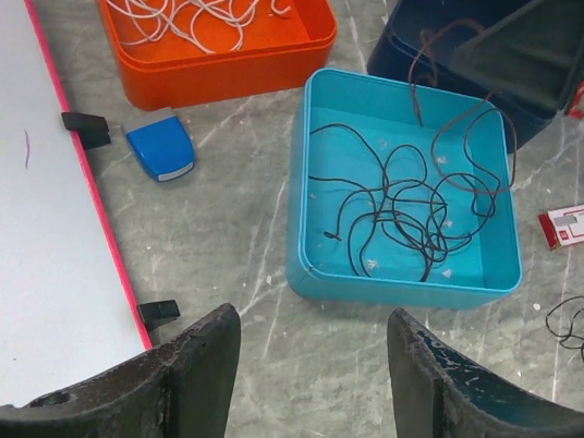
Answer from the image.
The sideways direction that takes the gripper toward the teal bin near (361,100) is right.
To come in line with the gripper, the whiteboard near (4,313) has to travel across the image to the right.
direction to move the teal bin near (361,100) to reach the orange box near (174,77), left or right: left
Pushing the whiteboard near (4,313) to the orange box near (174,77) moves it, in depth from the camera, farther
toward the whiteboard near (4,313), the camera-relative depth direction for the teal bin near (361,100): closer
